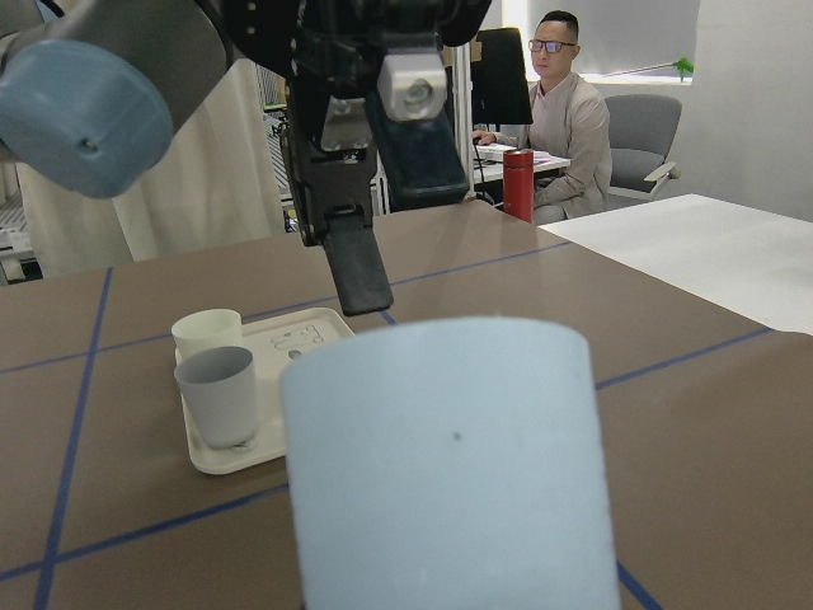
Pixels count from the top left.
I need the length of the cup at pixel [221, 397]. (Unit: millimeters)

Approximately 102 millimeters.

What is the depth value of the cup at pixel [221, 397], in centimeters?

The cup at pixel [221, 397] sits about 55.5 centimeters away.

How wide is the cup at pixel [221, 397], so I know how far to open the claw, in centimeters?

6.6 centimeters wide.

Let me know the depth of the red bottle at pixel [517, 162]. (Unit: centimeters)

It's about 123.5 centimeters away.

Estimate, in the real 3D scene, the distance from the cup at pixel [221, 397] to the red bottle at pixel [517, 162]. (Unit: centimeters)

approx 88.1 centimeters

